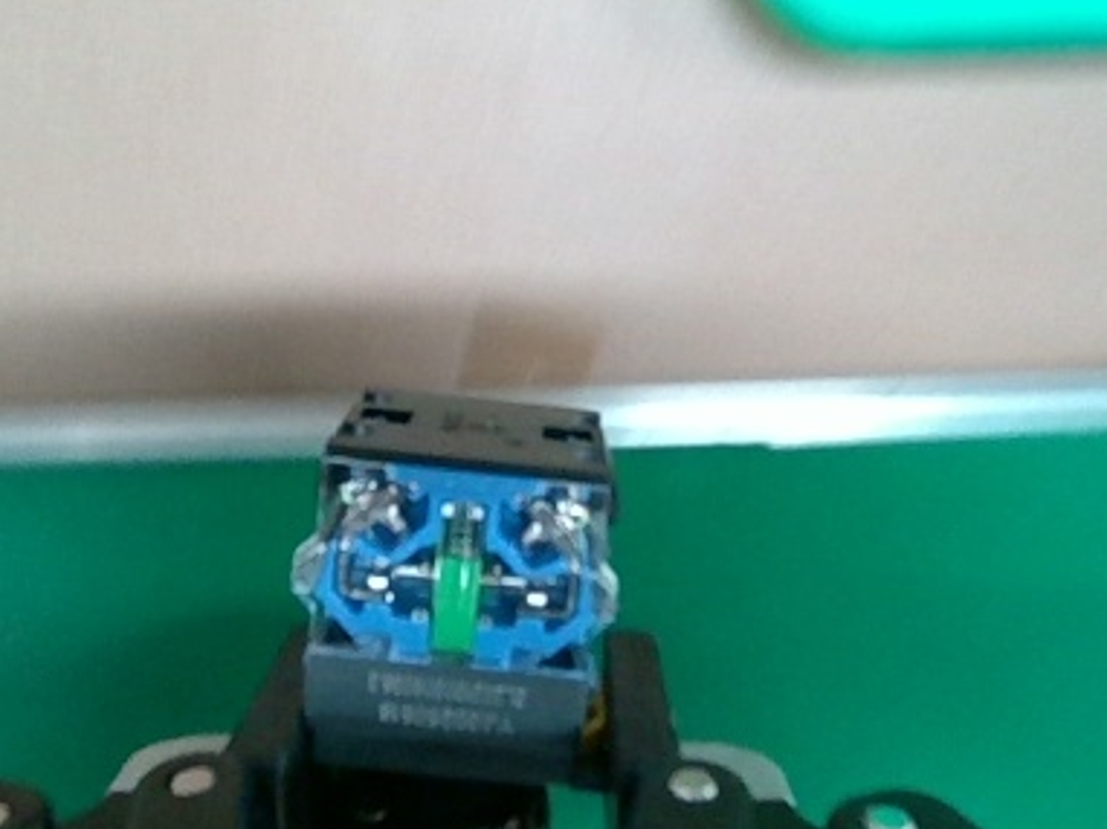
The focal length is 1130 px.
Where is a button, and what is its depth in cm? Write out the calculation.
Location: (465, 592)
Edges: (456, 552), (456, 653)
Size in pixels = 653 - 552 = 101 px
Physical size ≈ 1.2 cm
Depth = focal length · physical size / size in pixels = 1130 · 1.2 / 101 = 13.4 cm
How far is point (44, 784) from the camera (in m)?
0.20
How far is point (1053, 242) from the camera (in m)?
0.27
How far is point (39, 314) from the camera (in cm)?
25.9
